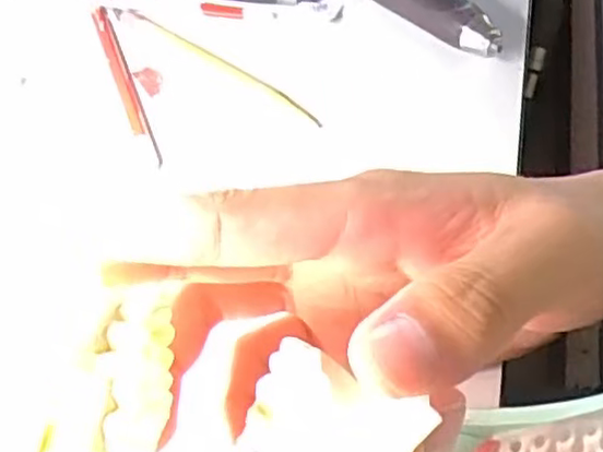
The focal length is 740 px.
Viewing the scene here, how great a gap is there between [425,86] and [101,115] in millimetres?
149

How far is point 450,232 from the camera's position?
0.585 ft

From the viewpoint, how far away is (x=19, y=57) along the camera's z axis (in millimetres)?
376

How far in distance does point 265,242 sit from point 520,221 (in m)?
0.059

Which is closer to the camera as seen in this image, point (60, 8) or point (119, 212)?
point (119, 212)

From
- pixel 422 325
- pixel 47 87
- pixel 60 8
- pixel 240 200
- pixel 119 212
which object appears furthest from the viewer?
pixel 60 8

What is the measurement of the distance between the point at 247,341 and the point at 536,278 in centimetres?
9.9

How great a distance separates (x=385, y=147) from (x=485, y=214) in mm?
189

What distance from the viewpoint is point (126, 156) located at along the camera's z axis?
1.062ft

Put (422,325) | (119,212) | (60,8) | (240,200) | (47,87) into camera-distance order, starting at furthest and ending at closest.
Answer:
(60,8), (47,87), (119,212), (240,200), (422,325)

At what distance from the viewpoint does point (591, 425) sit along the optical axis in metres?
0.187

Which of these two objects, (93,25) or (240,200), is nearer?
(240,200)

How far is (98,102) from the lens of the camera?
1.133ft

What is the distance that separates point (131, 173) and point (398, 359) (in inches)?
8.14

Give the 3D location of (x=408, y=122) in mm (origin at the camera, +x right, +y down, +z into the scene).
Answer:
(51, -49, 353)

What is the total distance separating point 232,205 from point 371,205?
3.3cm

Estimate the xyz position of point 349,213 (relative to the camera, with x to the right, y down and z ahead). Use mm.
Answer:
(11, -3, 173)

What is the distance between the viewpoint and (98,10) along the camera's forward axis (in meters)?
0.385

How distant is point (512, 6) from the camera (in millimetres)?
354

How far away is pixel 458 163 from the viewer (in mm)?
351

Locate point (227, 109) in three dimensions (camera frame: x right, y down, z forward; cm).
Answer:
(-3.3, -5.2, 33.0)

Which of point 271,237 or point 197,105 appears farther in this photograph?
point 197,105

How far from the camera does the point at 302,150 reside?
0.322m
